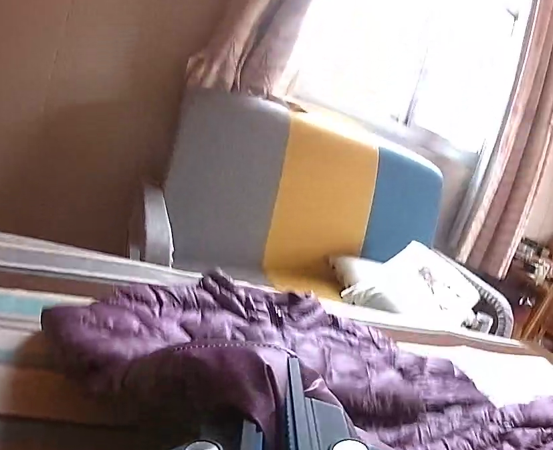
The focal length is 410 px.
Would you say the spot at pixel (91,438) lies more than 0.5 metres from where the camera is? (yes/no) no
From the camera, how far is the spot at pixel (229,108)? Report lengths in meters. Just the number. 1.23
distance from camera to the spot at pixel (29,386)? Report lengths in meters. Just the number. 0.29
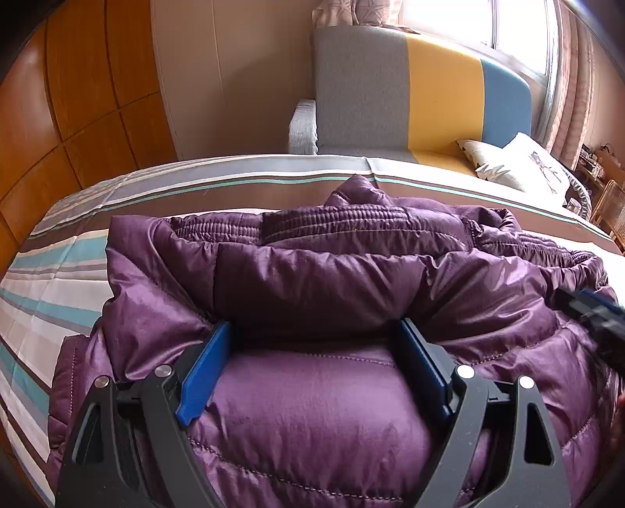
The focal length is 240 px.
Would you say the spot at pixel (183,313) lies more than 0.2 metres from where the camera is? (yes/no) no
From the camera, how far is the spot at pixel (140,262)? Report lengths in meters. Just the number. 0.10
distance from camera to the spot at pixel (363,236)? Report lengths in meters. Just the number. 0.11
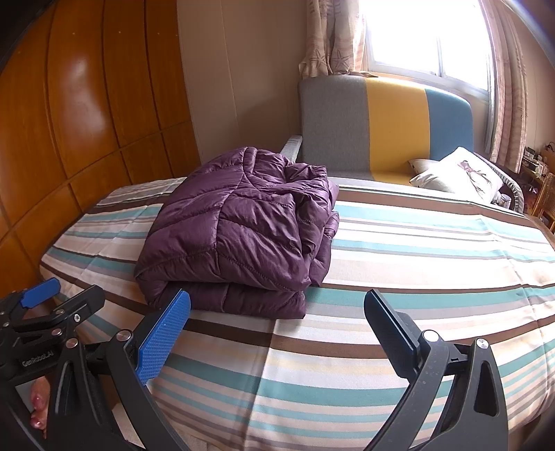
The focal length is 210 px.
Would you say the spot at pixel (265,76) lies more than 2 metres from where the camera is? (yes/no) no
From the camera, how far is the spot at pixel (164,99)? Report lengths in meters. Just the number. 1.09
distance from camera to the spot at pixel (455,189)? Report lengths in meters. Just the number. 0.55
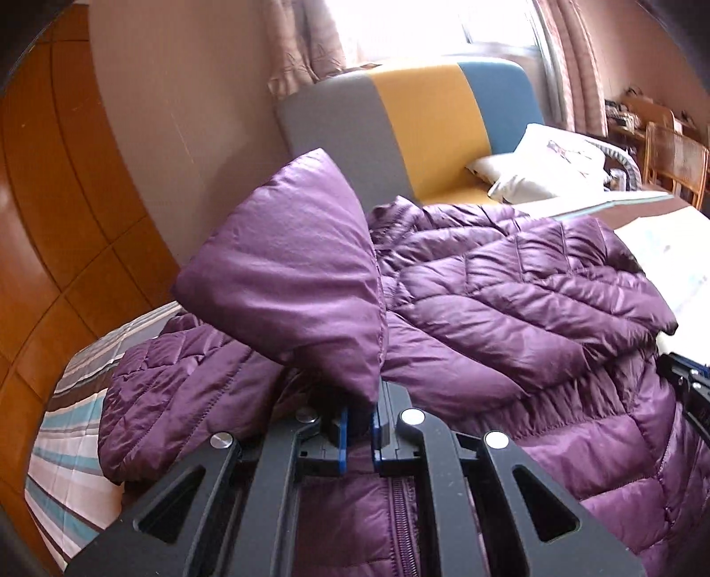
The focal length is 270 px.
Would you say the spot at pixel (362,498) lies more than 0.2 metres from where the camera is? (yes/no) no
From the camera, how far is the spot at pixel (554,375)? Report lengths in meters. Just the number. 0.11
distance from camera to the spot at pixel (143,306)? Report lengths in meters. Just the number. 0.99
